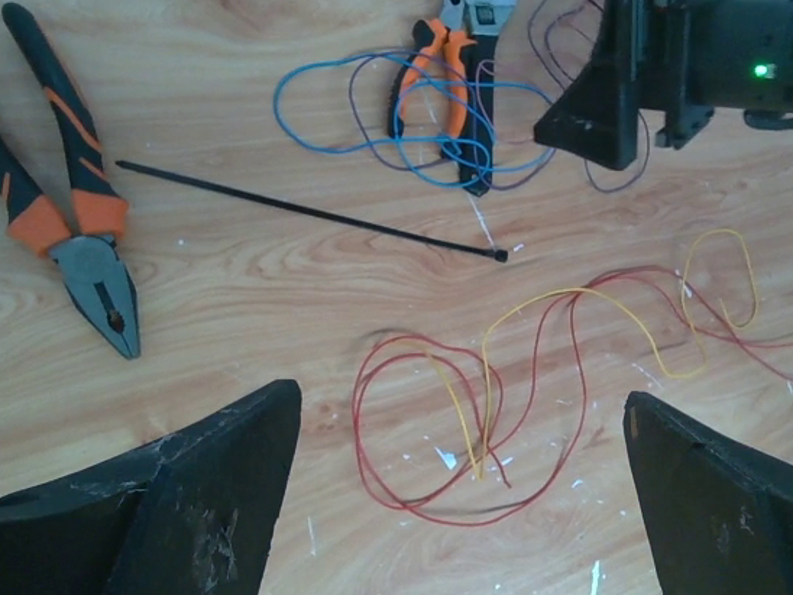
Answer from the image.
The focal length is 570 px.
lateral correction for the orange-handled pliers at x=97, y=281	Left.
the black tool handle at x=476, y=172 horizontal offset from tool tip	Right 0.6 cm.
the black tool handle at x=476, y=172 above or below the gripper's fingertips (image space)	Above.
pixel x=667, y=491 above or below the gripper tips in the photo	Below.
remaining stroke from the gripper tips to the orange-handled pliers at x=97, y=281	11.9 cm.
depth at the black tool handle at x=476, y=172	40.7 cm.
